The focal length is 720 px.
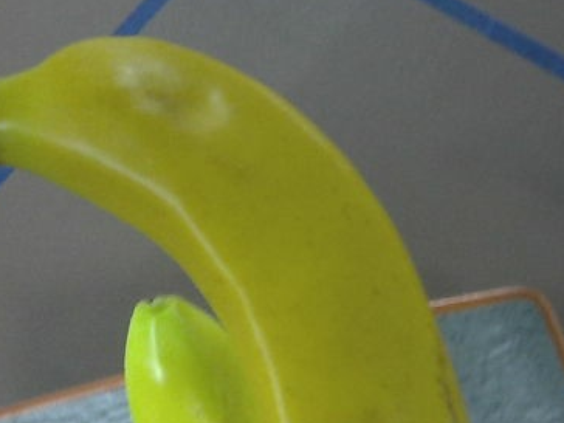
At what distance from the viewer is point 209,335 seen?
18.4cm

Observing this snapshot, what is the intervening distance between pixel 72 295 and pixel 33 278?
0.064 ft

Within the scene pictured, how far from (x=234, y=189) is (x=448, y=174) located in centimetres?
20.4

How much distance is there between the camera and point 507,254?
285 mm

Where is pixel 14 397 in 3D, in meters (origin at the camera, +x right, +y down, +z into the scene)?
(-0.108, 0.075, 0.296)

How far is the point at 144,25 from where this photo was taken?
34.5cm

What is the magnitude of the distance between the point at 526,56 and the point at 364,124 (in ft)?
0.25

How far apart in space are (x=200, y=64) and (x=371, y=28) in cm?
21.3

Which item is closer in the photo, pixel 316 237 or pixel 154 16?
pixel 316 237

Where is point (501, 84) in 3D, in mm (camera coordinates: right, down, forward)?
(95, -55, 310)

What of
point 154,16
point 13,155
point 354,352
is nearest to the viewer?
point 354,352

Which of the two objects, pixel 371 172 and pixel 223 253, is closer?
pixel 223 253

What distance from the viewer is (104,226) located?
31.5 centimetres

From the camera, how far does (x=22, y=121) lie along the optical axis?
13.5cm

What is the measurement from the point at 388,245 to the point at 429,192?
188 mm

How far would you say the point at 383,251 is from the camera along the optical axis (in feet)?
0.38

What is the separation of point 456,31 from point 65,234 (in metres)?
0.19

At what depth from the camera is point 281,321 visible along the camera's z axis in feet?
0.36

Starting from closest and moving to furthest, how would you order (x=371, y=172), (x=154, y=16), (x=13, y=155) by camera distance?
(x=13, y=155) < (x=371, y=172) < (x=154, y=16)

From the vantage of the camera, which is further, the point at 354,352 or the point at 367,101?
the point at 367,101

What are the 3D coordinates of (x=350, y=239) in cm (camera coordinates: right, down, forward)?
(1.1, 0.4, 11.1)

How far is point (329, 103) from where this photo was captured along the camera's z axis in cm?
31.8

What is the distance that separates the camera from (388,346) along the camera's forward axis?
10.7 centimetres
